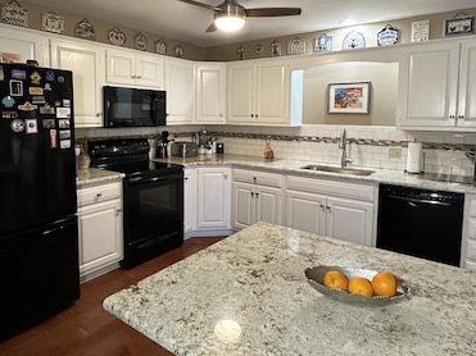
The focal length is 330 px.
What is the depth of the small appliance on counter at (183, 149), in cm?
413.7
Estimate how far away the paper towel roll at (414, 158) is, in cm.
315.6
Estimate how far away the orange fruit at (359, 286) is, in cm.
101.4
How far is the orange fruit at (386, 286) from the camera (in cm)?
102.5
